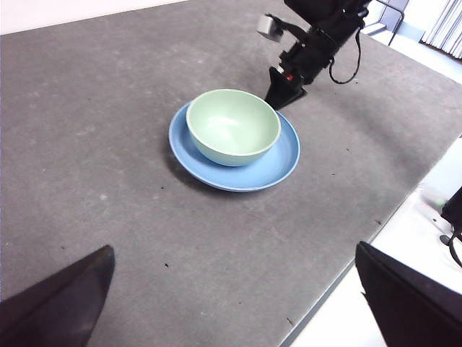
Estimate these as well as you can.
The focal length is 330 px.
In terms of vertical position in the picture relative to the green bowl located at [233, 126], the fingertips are further down.
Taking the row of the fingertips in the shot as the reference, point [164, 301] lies below it.
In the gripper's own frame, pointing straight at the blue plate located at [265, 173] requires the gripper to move down.
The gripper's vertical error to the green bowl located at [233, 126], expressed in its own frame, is 0.048 m down.
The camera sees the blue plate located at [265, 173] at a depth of 0.513 m.
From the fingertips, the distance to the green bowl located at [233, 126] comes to 0.447 m.
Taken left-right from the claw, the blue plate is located 0.044 m to the right.
